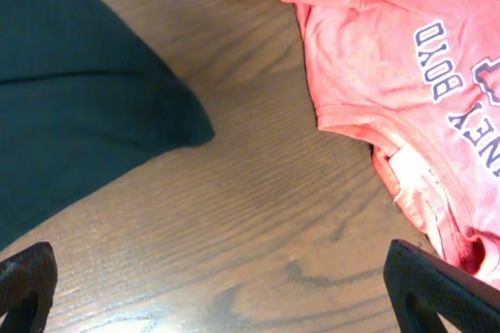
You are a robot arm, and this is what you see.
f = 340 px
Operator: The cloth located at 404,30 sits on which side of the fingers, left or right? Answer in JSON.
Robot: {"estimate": "right"}
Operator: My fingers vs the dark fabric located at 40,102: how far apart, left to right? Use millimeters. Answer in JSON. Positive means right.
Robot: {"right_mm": -168}
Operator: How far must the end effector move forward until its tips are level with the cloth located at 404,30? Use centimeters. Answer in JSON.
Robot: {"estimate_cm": 32}
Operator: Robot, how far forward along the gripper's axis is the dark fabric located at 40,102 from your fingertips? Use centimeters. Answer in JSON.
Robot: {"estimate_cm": 23}
